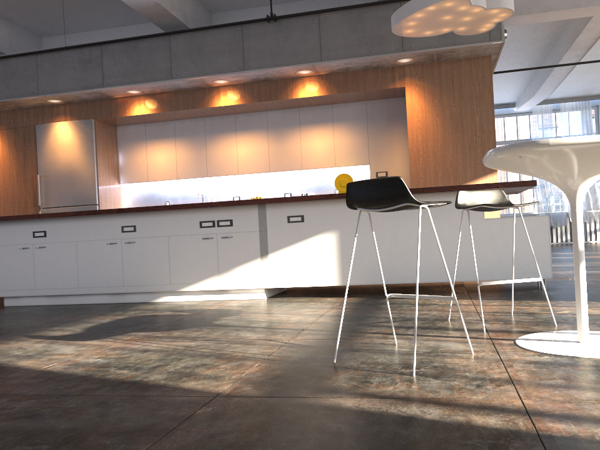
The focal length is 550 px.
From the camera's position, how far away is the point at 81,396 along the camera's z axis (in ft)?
7.31

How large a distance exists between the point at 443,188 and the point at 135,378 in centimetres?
323

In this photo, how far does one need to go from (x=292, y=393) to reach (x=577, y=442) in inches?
39.4

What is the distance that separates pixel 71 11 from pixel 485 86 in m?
5.87

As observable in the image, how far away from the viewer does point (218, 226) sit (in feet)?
17.9

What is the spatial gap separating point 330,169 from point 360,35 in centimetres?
205

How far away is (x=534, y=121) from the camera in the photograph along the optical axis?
15.2m

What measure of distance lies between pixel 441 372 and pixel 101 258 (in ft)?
14.3

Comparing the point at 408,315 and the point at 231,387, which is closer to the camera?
the point at 231,387

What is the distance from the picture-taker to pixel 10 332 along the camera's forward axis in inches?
161

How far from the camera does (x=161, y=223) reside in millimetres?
5594

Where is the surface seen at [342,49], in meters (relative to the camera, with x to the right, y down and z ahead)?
(0.52, -2.15, 6.81)

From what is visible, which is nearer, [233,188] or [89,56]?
[89,56]

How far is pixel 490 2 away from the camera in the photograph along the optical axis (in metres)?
5.23

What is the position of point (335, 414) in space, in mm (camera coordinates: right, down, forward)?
(118, 623, 1809)

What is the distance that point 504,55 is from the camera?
10.9 m

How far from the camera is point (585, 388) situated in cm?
191

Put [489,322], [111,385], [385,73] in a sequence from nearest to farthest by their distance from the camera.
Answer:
[111,385] → [489,322] → [385,73]

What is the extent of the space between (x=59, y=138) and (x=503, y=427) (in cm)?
802

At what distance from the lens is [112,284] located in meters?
5.72

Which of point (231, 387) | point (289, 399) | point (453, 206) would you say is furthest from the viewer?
point (453, 206)

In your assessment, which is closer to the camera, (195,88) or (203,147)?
(195,88)

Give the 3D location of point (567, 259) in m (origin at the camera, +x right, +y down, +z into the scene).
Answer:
(4.21, 0.54, 8.59)
